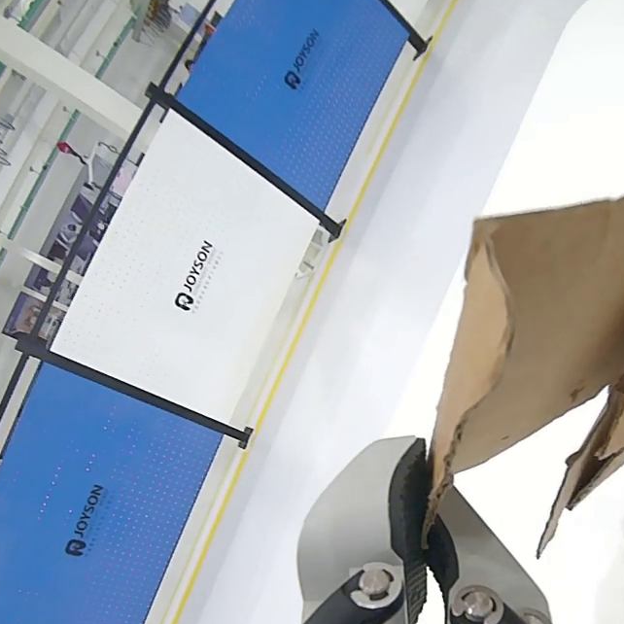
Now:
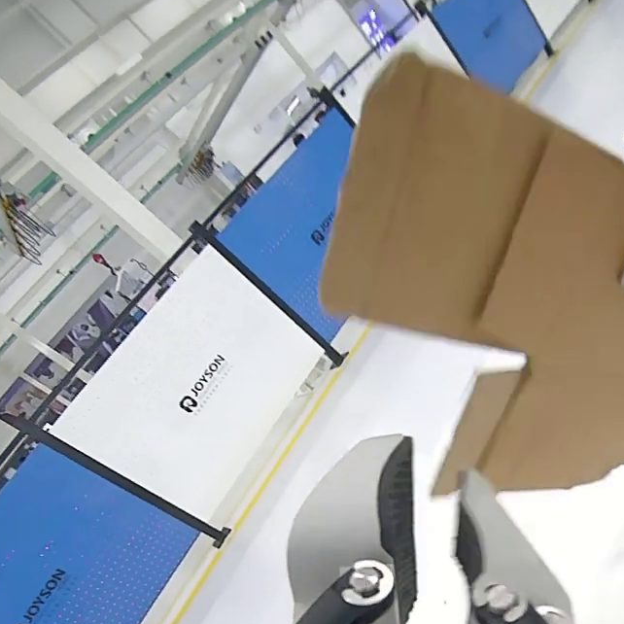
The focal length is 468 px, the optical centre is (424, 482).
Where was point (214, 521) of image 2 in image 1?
[235, 422]
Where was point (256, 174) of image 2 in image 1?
[212, 8]
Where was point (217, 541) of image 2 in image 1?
[241, 442]
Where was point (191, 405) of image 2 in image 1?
[188, 302]
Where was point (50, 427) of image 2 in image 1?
[53, 345]
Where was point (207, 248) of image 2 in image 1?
[170, 114]
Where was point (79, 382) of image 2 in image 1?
[69, 292]
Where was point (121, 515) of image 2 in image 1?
[143, 426]
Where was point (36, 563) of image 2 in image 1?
[74, 481]
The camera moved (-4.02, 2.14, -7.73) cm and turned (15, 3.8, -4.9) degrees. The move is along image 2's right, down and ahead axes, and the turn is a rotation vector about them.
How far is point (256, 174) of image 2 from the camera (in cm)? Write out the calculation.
Match in image 1: (212, 8)
Lens distortion: too large to triangulate
Depth ~ 278.0 cm
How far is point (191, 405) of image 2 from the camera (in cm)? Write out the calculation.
Match in image 1: (188, 302)
Lens distortion: small
With the camera's turn undone = (188, 302) rotated by (-15, -3.8, 4.9) degrees = (176, 409)
Parallax in x = 176 - 191 = -15 px
Pixels from centre = 176 - 424 = -248 px
Depth = (focal length * move right - pixels from centre * move ahead) / parallax = (468 * (-4.02) - (-248) * (-7.73)) / (-15) = (-1881.36 - 1917.04) / (-15) = -3798.4 / (-15) = 253.2 cm
